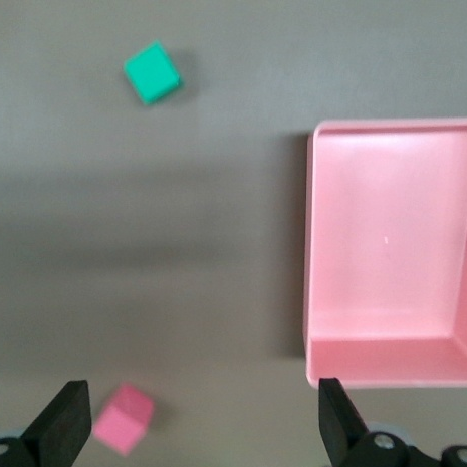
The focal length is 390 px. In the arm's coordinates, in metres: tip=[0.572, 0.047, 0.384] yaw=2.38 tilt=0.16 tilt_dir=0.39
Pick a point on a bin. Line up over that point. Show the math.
Bin: at (309, 260)
Spot straight below the gripper: (237, 212)
Error right in the picture ≈ 0.089 m
Error up in the picture ≈ -0.044 m
Picture right, in the arm's axes = (cos(yaw), sin(yaw)) = (cos(2.38), sin(2.38)) = (-0.724, 0.690)
Picture up, in the arm's axes = (-sin(yaw), cos(yaw)) = (-0.690, -0.724)
Move = error right * picture right + error up * picture up = 0.089 * (-0.724, 0.690) + (-0.044) * (-0.690, -0.724) = (-0.034, 0.093) m
New position = tip + move = (0.572, 0.047) + (-0.034, 0.093) = (0.538, 0.140) m
Distance to move = sqrt((-0.034)^2 + 0.093^2) = 0.099 m
Already lined up (within 0.02 m)? 0.099 >= 0.02, so no
